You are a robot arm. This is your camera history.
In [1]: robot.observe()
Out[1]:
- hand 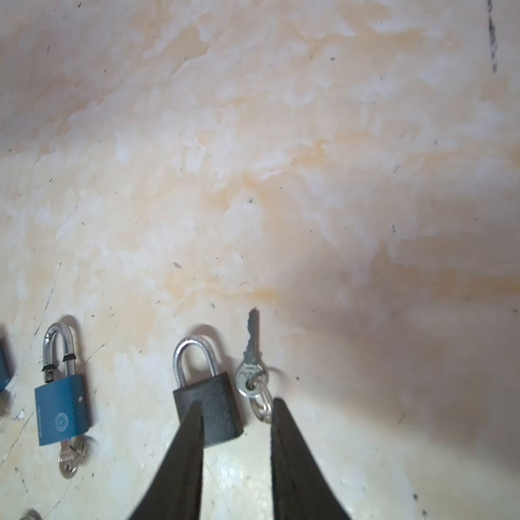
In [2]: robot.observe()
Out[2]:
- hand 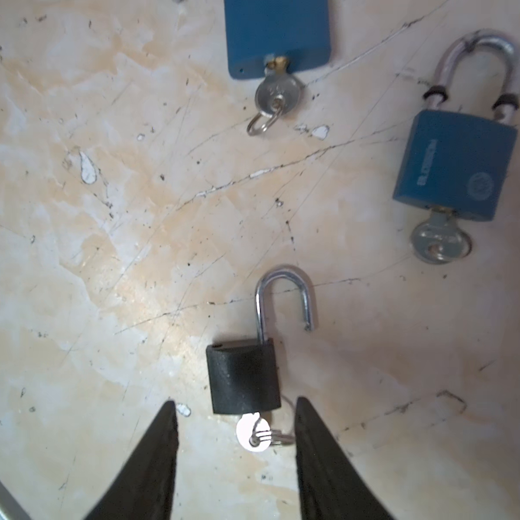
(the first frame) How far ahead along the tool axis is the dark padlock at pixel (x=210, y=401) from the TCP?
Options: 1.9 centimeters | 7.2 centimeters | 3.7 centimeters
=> 3.7 centimeters
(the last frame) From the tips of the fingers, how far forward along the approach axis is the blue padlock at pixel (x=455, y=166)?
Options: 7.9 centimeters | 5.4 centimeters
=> 5.4 centimeters
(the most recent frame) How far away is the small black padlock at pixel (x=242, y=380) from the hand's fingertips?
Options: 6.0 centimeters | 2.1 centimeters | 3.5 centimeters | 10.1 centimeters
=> 3.5 centimeters
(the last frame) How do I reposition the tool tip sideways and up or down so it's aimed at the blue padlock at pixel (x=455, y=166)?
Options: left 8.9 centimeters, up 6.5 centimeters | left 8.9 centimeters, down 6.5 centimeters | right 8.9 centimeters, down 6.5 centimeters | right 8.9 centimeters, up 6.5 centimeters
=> right 8.9 centimeters, up 6.5 centimeters
